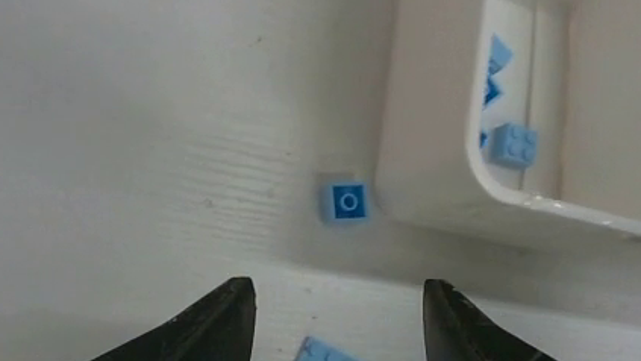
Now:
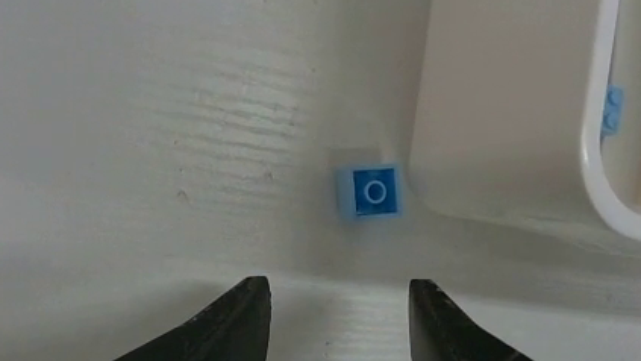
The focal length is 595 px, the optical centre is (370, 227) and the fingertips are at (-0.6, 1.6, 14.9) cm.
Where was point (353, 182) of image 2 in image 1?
[333, 195]
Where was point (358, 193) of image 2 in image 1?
[336, 203]
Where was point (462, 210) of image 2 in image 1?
[413, 212]
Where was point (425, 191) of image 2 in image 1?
[385, 201]
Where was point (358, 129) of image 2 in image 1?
[337, 157]
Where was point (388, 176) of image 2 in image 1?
[358, 190]
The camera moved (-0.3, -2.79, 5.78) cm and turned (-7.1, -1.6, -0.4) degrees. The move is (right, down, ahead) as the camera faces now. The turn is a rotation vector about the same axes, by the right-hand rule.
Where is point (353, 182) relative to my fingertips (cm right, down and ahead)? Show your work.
Same point in image 1: (333, 195)
Lens distortion: small
Without the rotation = (333, 195) rotated by (7.1, 1.6, 0.4) degrees = (350, 120)
Disparity in y = 120 - 182 = -62 px
Pixels from centre = 120 - 227 = -107 px
Depth = (focal length × move down - pixels from centre × move ahead) / disparity = (595 × (-2.79) - (-107) × 5.78) / (-62) = (-1660.05 - (-618.46)) / (-62) = -1041.59 / (-62) = 16.8 cm
Right of the camera = (x - centre x) × depth / focal length = (353 - 370) × 16.8 / 595 = -0.5 cm
Down from the camera = (y - centre y) × depth / focal length = (182 - 227) × 16.8 / 595 = -1.3 cm
Offset = (right, down, depth) - fingertips = (-0.5, -1.3, 16.8) - (-0.6, 1.6, 14.9) = (0.1, -2.9, 1.9) cm
Would closing now pinch that exact spot? no
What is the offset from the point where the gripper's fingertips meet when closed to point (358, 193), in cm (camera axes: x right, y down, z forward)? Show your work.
Same point in image 1: (336, 203)
Lens distortion: small
Without the rotation = (336, 203) rotated by (7.1, 1.6, 0.4) degrees = (353, 128)
Disparity in y = 128 - 193 = -65 px
Pixels from centre = 128 - 227 = -99 px
Depth = (focal length × move down - pixels from centre × move ahead) / disparity = (595 × (-2.79) - (-99) × 5.78) / (-65) = (-1660.05 - (-572.22)) / (-65) = -1087.83 / (-65) = 16.7 cm
Right of the camera = (x - centre x) × depth / focal length = (358 - 370) × 16.7 / 595 = -0.3 cm
Down from the camera = (y - centre y) × depth / focal length = (193 - 227) × 16.7 / 595 = -1.0 cm
Offset = (right, down, depth) - fingertips = (-0.3, -1.0, 16.7) - (-0.6, 1.6, 14.9) = (0.3, -2.6, 1.8) cm
Would closing now pinch that exact spot? no
